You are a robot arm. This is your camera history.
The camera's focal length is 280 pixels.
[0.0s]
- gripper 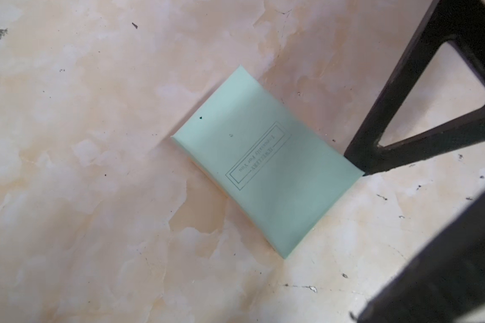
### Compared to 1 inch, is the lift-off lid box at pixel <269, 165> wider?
Yes

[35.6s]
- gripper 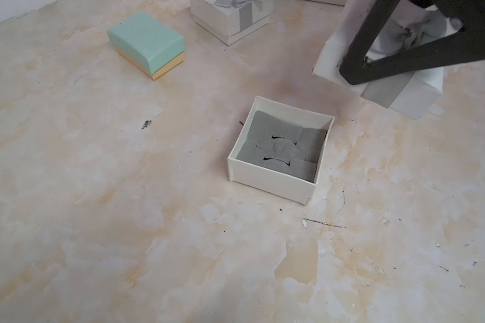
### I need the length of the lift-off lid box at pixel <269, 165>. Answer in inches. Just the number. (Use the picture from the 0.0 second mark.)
3.0

